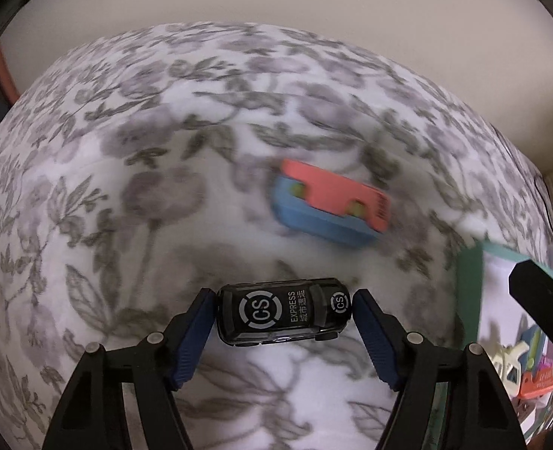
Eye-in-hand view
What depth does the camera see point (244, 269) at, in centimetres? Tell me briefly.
The estimated depth of point (244, 269) from the camera is 13.1 cm.
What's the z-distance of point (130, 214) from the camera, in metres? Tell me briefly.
Point (130, 214) lies at roughly 0.136 m from the camera.
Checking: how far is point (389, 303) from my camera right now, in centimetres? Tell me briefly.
The range from the camera to point (389, 303) is 12.9 cm.
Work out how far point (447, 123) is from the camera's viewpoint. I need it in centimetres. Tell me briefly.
The distance from the camera to point (447, 123) is 21.3 cm.
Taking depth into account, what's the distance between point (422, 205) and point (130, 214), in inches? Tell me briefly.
The vector from point (422, 205) to point (130, 214) has a length of 8.6 in.
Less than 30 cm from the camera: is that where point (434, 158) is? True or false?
true
